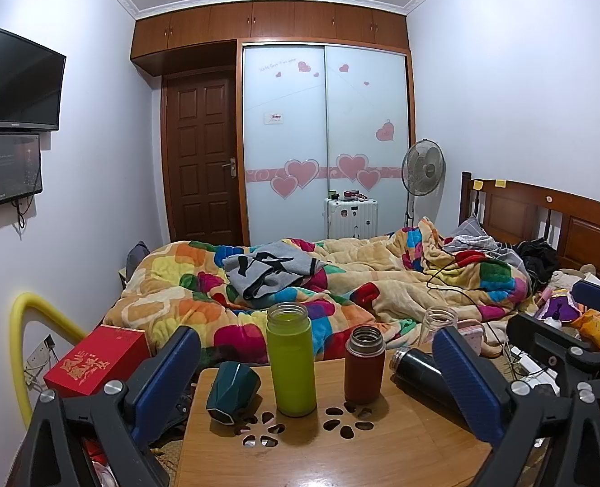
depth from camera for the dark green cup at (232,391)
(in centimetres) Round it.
36cm.
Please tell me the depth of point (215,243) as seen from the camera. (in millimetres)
2970mm.
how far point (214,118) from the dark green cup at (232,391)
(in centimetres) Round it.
283cm.
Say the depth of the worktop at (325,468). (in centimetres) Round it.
27cm.
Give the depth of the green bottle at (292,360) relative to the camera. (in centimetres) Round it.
35cm.
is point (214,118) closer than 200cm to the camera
No.
